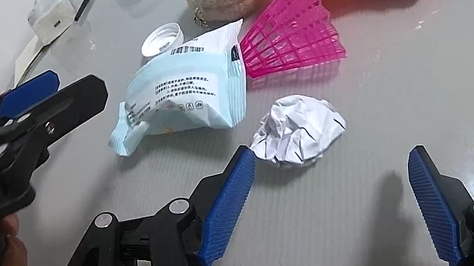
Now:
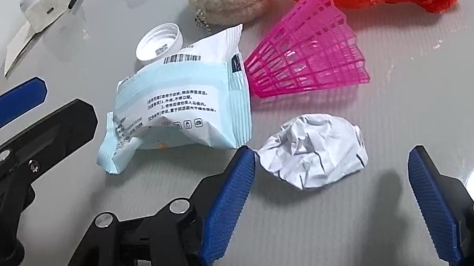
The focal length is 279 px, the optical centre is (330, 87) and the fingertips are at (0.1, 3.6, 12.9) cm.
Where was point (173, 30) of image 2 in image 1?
[174, 28]
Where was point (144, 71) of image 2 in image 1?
[153, 62]
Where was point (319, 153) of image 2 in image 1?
[304, 127]
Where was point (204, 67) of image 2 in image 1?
[206, 57]
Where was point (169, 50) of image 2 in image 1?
[172, 46]
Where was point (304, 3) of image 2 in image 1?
out of view
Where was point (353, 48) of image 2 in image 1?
[327, 25]
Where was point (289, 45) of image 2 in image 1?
[273, 28]
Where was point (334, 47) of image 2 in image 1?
[312, 26]
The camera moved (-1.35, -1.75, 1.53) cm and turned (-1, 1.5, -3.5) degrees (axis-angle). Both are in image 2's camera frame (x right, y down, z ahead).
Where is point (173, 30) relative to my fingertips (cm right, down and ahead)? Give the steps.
Match in image 1: (174, 28)
Lens distortion: too large to triangulate
Depth by eye ~ 19.0 cm
Right of the camera ~ -12.4 cm
Down from the camera ~ -4.5 cm
Offset = (right, down, depth) - fingertips = (-12.4, -4.5, 19.0) - (0.1, 3.6, 12.9) = (-12.5, -8.1, 6.1) cm
Would closing now pinch that exact spot? no
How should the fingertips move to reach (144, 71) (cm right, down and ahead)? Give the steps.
Match in image 1: (153, 62)
Lens distortion: too large to triangulate
Depth by eye ~ 11.9 cm
Right of the camera ~ -9.5 cm
Down from the camera ~ -0.8 cm
Offset = (right, down, depth) - fingertips = (-9.5, -0.8, 11.9) - (0.1, 3.6, 12.9) = (-9.6, -4.4, -1.0) cm
Would closing now pinch that exact spot? no
